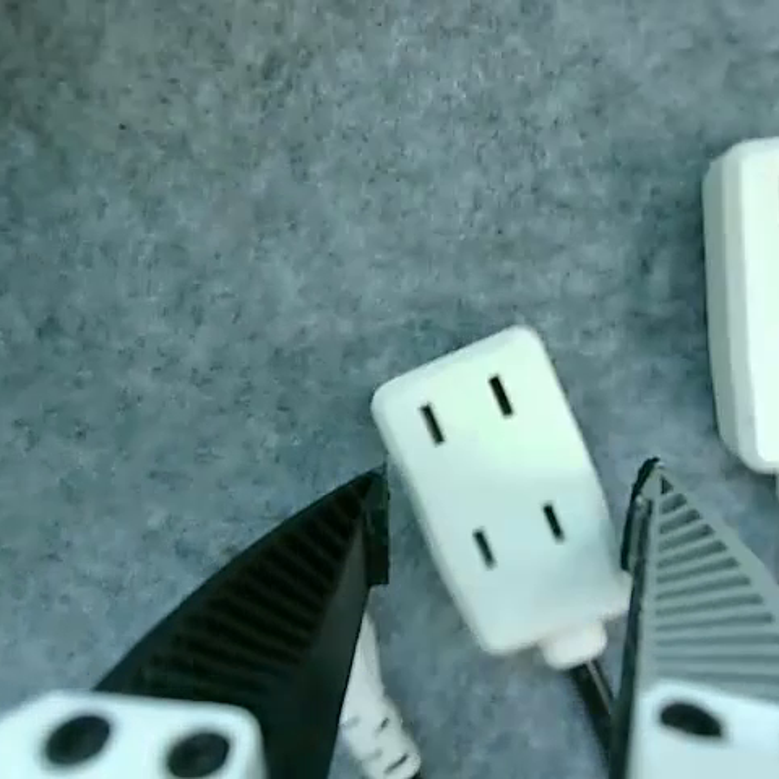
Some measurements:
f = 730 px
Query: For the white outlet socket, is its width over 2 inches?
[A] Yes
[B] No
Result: B
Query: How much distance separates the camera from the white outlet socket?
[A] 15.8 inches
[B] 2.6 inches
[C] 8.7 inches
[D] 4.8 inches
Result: D
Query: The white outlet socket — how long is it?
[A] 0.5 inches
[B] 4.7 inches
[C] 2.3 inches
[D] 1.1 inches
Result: C
